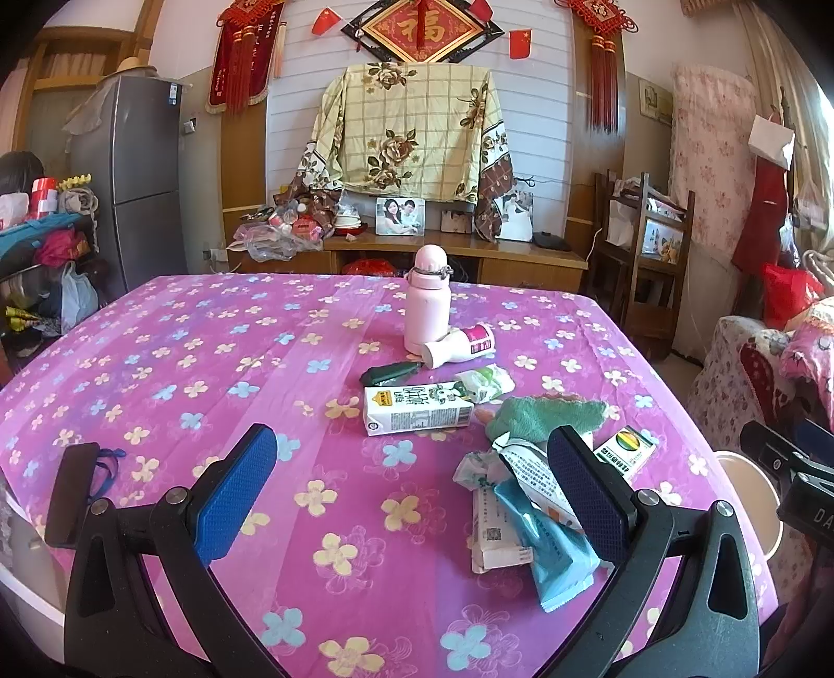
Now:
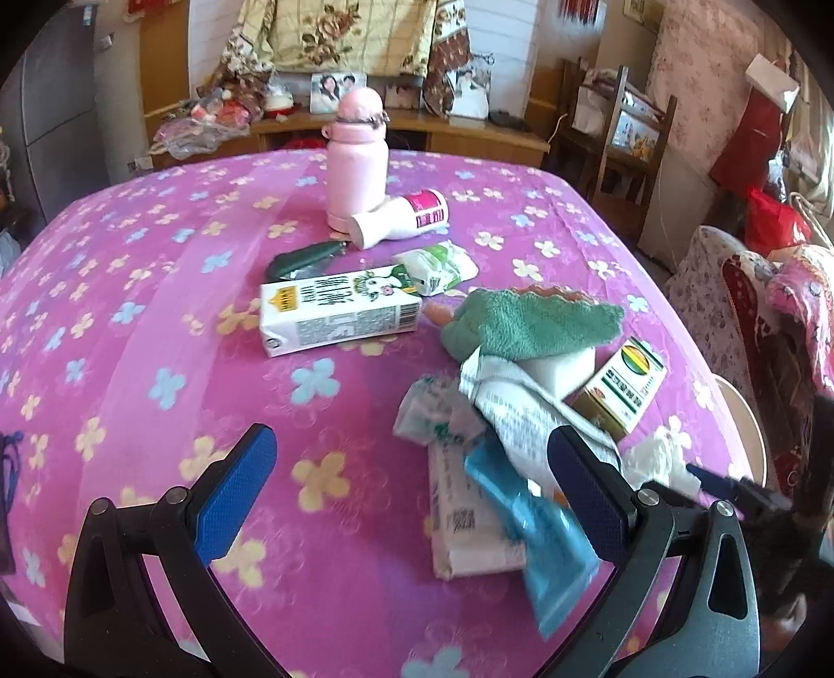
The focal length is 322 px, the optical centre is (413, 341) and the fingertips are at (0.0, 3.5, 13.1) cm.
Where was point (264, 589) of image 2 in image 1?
[350, 577]
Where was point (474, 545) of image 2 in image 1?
[499, 549]
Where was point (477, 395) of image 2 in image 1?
[503, 452]
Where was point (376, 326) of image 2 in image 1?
[442, 421]
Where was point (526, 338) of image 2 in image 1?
[539, 427]
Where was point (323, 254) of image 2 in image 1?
[404, 371]
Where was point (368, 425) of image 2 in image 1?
[435, 482]
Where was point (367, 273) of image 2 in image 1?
[437, 386]
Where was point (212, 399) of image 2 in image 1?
[323, 458]
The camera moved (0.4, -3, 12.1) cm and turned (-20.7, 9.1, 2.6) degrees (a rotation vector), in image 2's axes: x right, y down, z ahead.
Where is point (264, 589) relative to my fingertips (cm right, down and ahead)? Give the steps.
Same point in image 1: (350, 577)
Lens distortion: too large to triangulate
Depth: about 12.5 cm
Right of the camera: about -8.3 cm
Down from the camera: about 13.9 cm
Offset = (right, down, depth) - fingertips = (-8.3, 13.9, 12.5) - (0.0, 3.5, 13.1) = (-8.3, 10.4, -0.6) cm
Between the fingers? no
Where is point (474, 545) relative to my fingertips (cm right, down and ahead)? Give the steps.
Same point in image 1: (499, 549)
Lens distortion: too large to triangulate
Depth: about 14.0 cm
Right of the camera: about 3.2 cm
Down from the camera: about 10.6 cm
Offset = (right, down, depth) - fingertips = (3.2, 10.6, 14.0) - (0.0, 3.5, 13.1) = (3.2, 7.1, 0.9) cm
Between the fingers? no
